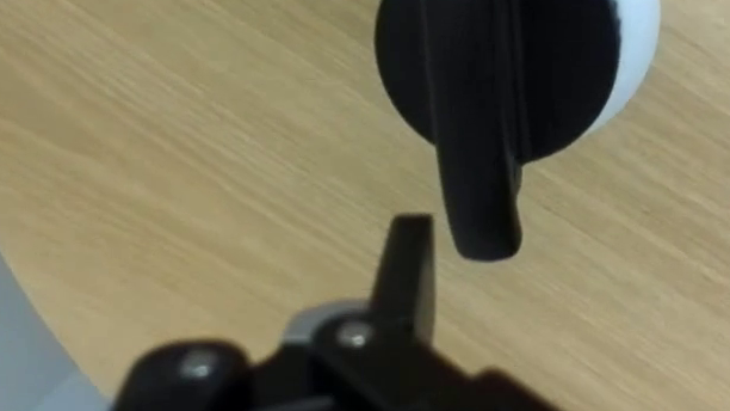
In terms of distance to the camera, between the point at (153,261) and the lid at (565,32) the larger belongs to the point at (153,261).
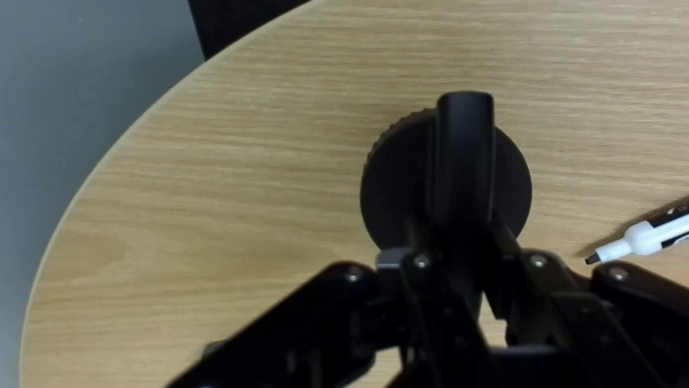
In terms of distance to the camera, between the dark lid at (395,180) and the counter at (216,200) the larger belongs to the counter.
